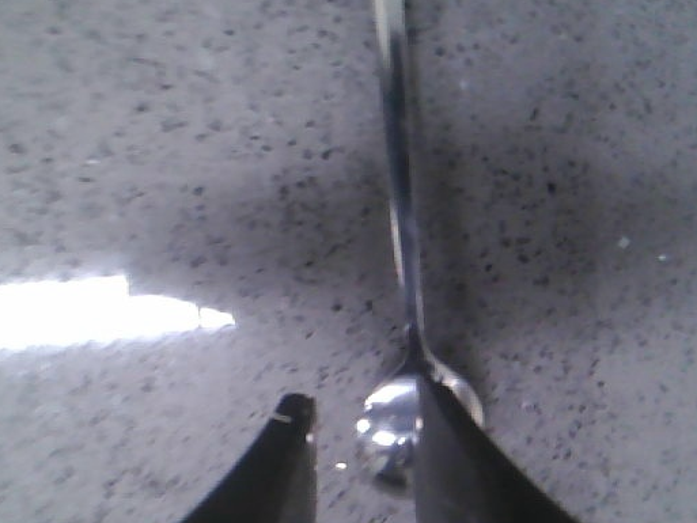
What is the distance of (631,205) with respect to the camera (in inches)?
7.28

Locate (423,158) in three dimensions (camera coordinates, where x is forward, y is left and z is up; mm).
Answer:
(176, -20, 27)

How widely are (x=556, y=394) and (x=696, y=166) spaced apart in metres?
0.075

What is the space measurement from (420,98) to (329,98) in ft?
0.078

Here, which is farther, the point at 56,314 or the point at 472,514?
the point at 56,314

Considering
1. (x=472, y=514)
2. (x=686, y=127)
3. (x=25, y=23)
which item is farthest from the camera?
(x=686, y=127)

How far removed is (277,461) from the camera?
88 mm

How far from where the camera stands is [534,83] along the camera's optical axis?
6.92 inches

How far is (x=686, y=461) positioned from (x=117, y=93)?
0.631ft

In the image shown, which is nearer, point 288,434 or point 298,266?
point 288,434

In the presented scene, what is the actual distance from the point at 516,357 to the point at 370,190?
0.210 feet

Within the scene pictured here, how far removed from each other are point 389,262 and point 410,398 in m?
0.039

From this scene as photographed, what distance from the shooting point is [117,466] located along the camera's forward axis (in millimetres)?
185

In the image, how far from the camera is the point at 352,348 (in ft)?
0.607

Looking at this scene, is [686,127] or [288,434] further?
[686,127]

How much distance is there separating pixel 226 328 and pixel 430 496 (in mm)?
92

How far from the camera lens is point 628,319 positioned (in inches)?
7.55

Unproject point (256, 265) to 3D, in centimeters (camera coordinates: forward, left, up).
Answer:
(17.8, 2.5, -0.1)

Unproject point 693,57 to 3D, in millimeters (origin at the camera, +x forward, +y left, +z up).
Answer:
(179, -92, 54)

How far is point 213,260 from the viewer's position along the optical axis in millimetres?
176

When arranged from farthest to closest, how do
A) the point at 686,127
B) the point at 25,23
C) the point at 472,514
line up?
the point at 686,127 > the point at 25,23 > the point at 472,514

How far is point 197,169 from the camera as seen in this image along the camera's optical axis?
0.171 meters

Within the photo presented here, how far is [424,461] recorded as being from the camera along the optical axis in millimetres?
105
